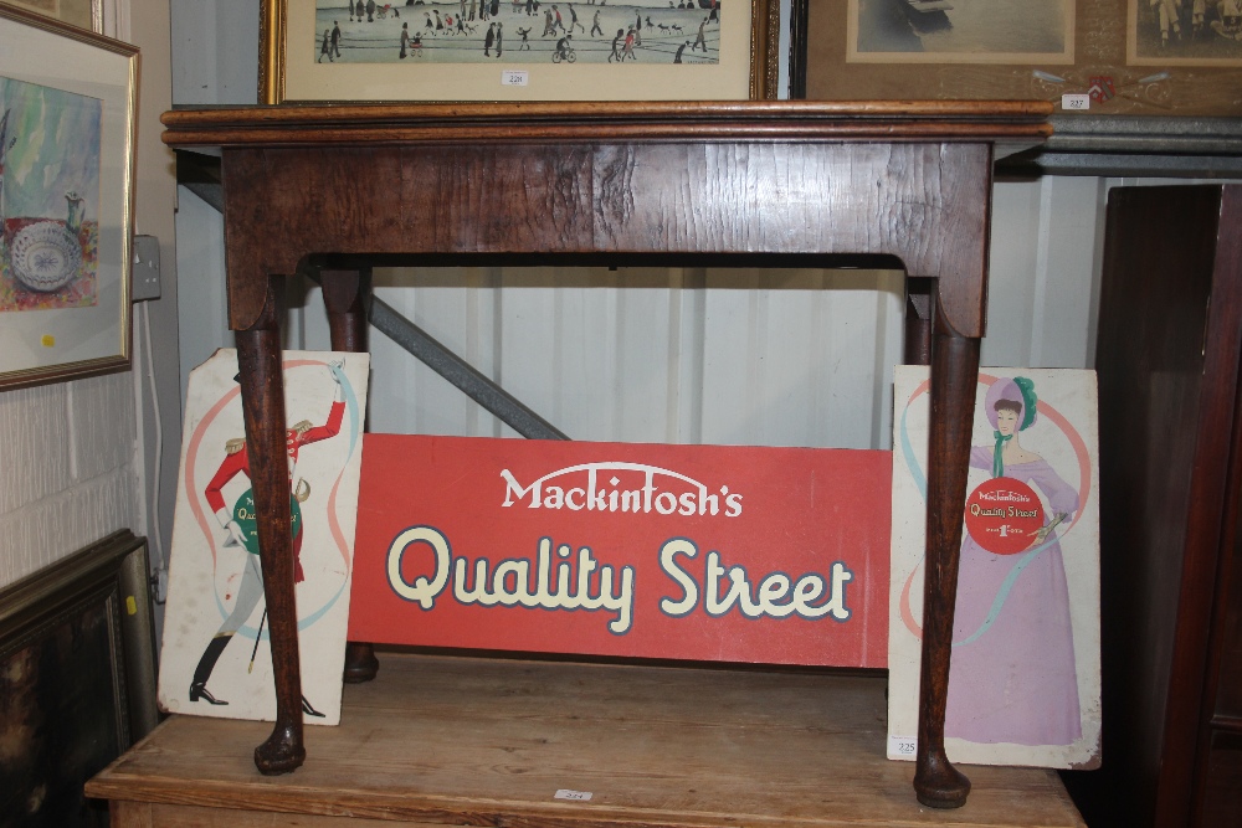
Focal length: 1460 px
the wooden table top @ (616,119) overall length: 0.83 metres
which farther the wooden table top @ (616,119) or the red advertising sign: the red advertising sign
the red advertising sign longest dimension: 0.63 metres
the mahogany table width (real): 0.73 metres
